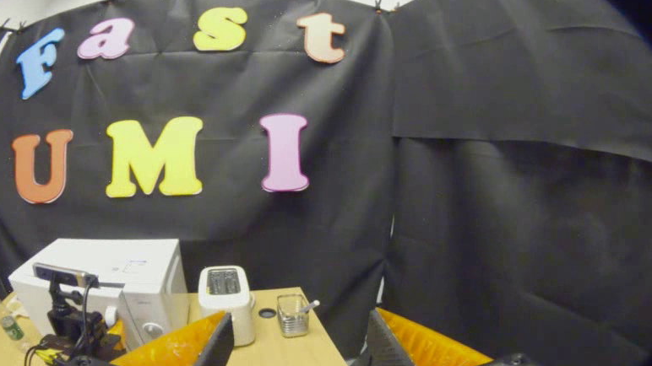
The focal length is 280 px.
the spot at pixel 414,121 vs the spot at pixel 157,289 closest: spot at pixel 157,289
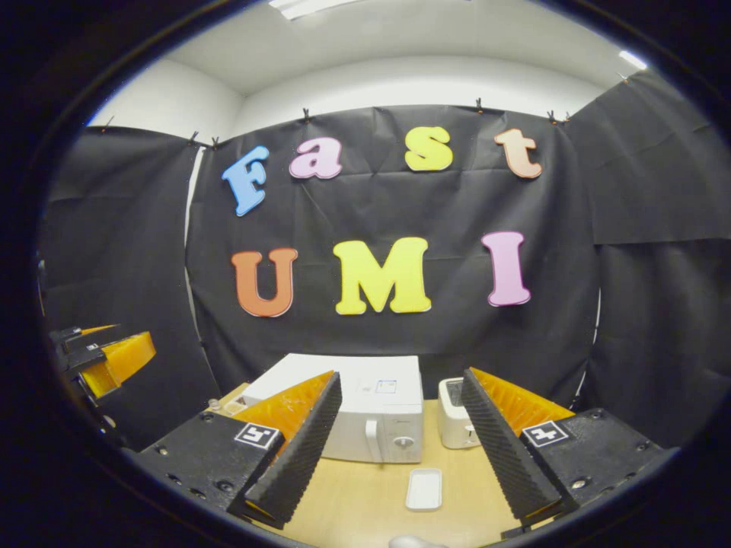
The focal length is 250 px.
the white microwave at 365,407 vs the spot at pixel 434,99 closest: white microwave at 365,407
